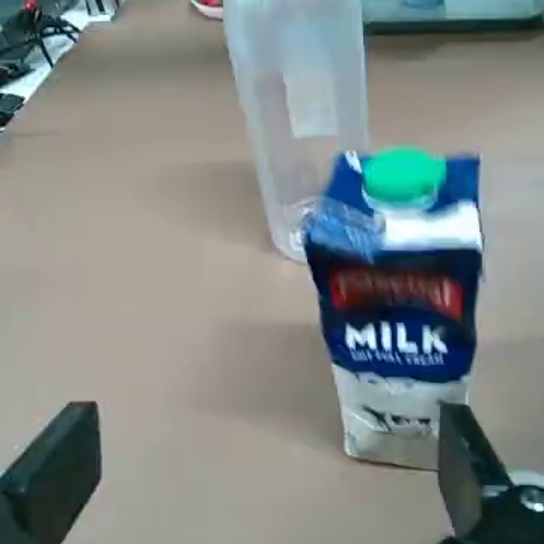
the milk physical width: 7.0 cm
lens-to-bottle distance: 38.2 cm
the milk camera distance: 26.2 cm
